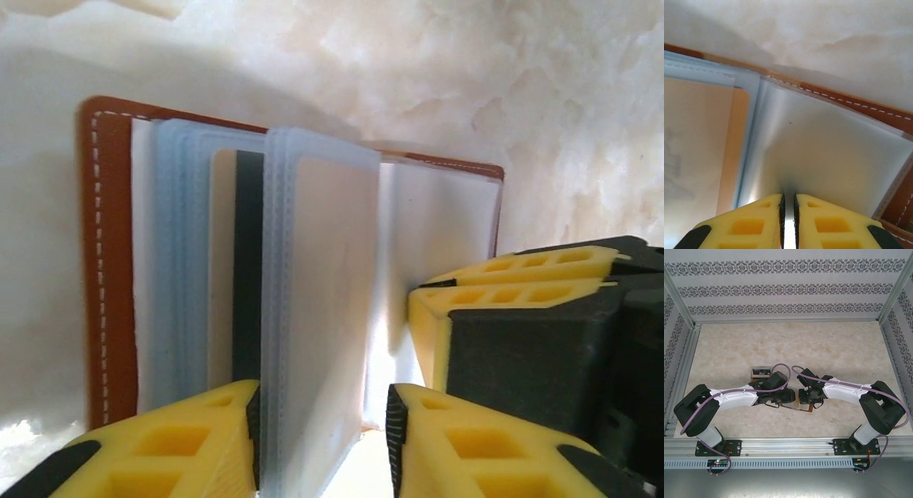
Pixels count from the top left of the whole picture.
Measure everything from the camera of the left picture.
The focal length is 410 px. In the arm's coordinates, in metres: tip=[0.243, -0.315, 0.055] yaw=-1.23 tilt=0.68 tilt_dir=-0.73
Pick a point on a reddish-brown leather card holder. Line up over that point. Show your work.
Reddish-brown leather card holder: at (104, 260)
Going straight down, the gripper lands at: (312, 390)
Gap right in the image ≈ -0.039 m
Gap up in the image ≈ 0.031 m
Image right, in the arm's axes = (cos(yaw), sin(yaw)) = (cos(-1.23), sin(-1.23)) = (0.334, -0.942)
Image up, in the arm's axes = (-sin(yaw), cos(yaw)) = (0.942, 0.334)
Move = gap right · image right + gap up · image up = -0.039 · (0.334, -0.942) + 0.031 · (0.942, 0.334) = (0.016, 0.047) m
New position = tip + move = (0.243, -0.315) + (0.016, 0.047) = (0.259, -0.268) m
Distance to move = √(0.016² + 0.047²) = 0.050 m
Lined up before the move (within 0.02 m)? 0.050 ≥ 0.02, so no
